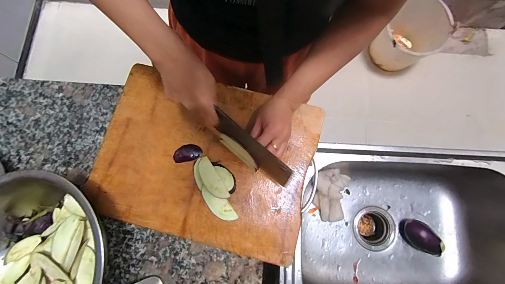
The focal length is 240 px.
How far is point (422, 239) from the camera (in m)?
0.574
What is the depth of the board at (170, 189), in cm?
43.9
